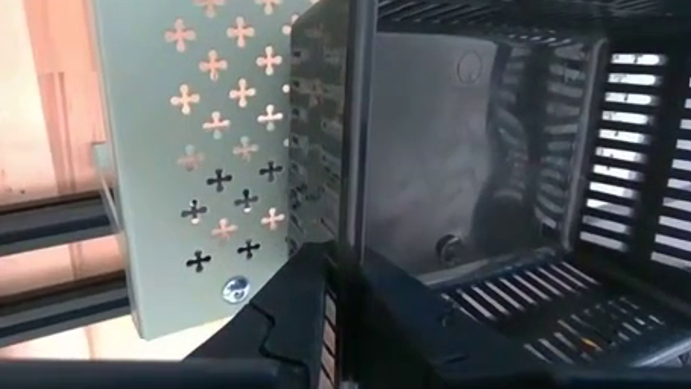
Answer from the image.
Q: Give me the depth of the spot at pixel (225, 120). Say it as you would aloud.
A: Five inches.
Q: Compute the depth difference, the black slatted basket at (498, 160) minus the spot at pixel (388, 316). Say it as you would aloud.
A: Five inches.
Q: What's the length of the vector from the spot at pixel (413, 246) to the spot at pixel (336, 218)? Say it as you would aloud.
A: Three inches.
Q: Please report the distance between the lens and the spot at pixel (542, 41). Say it as you would aloud.
A: Seven inches.
Q: the depth at the spot at pixel (336, 218)? Say it as you would aloud.
A: Four inches.
Q: What's farther from the viewpoint: the spot at pixel (413, 246) or the spot at pixel (239, 122)?
A: The spot at pixel (413, 246).
Q: What's the depth to the spot at pixel (506, 177)? Say it as you would aloud.
A: Eight inches.
